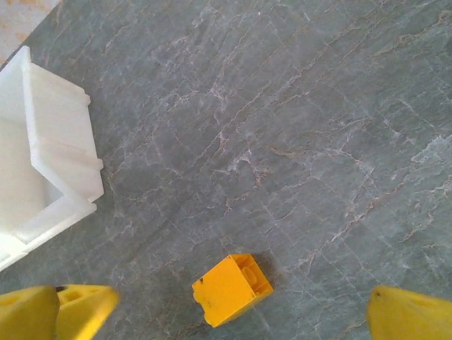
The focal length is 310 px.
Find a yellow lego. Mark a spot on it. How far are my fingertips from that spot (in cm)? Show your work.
Where the fingertips would meet: pixel (213, 301), depth ~ 9.3 cm
Yellow lego: pixel (236, 284), depth ~ 19.6 cm
Forward = object depth - fingertip depth = 19.6 - 9.3 = 10.3 cm
Right of the fingertips ~ 1.5 cm
Down from the fingertips ~ 2.8 cm
Total distance = sqrt(forward**2 + right**2 + down**2) = sqrt(10.3**2 + 1.5**2 + 2.8**2) = 10.8 cm
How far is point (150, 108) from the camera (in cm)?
31.1
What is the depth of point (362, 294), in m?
0.185
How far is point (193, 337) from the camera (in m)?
0.242
